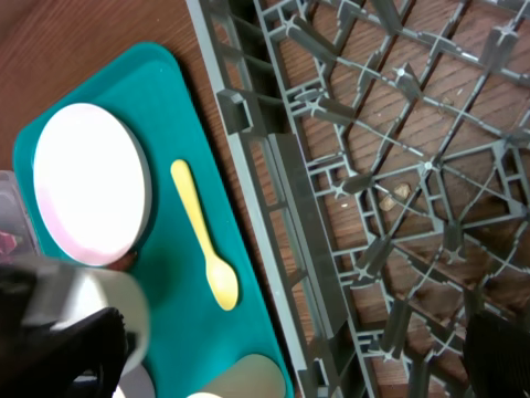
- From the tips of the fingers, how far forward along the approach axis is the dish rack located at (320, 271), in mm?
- 154 millimeters forward.
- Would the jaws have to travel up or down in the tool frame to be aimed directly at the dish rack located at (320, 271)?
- You'd move down.
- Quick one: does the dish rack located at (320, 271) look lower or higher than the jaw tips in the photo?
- In the photo, the dish rack located at (320, 271) appears higher than the jaw tips.
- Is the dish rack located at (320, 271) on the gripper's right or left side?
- It's right for the dish rack located at (320, 271).
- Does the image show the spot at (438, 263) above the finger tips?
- Yes.
